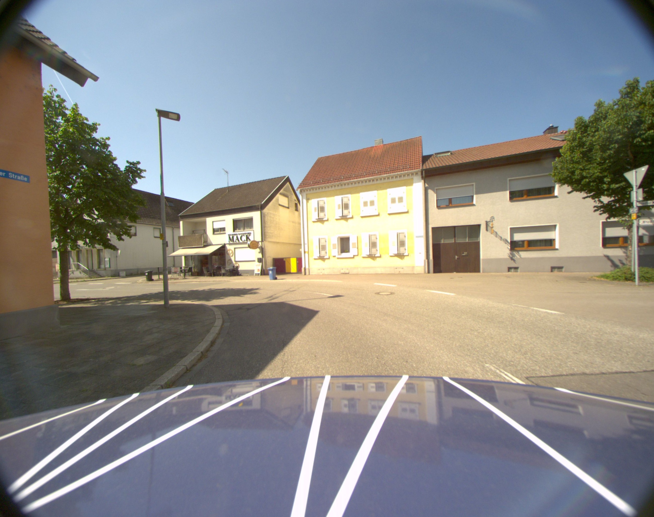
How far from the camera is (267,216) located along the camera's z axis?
21260mm

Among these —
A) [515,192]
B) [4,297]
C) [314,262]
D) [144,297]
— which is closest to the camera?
[4,297]

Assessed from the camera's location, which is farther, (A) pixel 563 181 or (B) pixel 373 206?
(B) pixel 373 206

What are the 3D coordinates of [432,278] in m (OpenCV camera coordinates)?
(6.18, 1.04, 13.58)

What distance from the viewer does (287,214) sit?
24700 mm

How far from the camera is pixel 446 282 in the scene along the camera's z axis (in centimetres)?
1203

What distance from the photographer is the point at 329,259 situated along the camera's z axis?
1907 cm

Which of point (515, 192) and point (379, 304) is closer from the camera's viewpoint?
point (379, 304)

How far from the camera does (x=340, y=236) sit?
1828cm

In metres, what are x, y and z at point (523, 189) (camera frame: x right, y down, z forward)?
(11.82, -4.33, 13.89)

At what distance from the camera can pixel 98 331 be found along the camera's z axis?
5371mm

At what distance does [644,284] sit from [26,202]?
19.1 meters

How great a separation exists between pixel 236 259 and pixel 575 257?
81.1ft

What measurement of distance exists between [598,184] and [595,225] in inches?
163

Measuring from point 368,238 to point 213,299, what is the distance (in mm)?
11306

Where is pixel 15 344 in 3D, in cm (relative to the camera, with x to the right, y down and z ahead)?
(-617, 165, 452)

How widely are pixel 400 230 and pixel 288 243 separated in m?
12.6

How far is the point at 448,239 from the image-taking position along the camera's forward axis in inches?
617

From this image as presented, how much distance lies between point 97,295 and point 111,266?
1830cm

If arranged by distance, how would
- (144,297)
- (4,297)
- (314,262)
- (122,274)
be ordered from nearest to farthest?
1. (4,297)
2. (144,297)
3. (314,262)
4. (122,274)

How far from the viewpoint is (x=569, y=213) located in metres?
13.0

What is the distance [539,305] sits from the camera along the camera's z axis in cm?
663

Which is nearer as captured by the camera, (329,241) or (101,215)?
(101,215)
